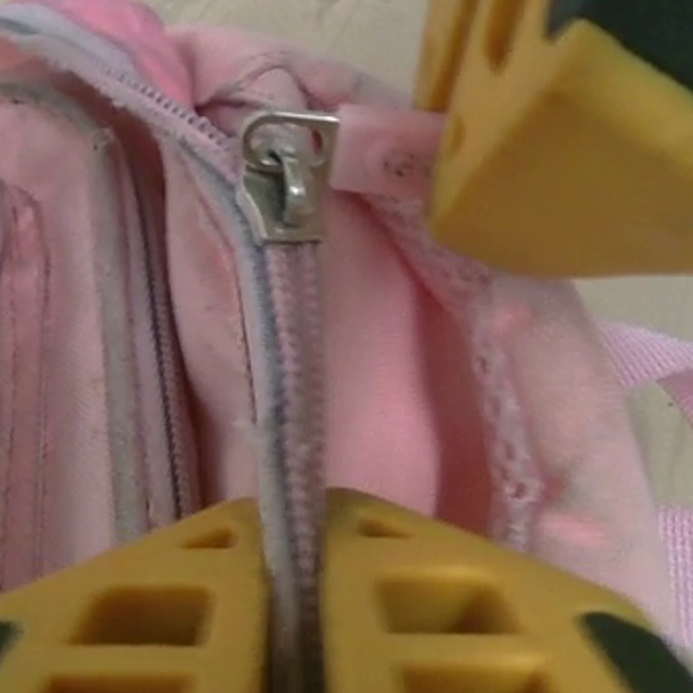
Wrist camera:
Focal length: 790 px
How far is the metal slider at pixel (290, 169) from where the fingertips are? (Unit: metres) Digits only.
0.04

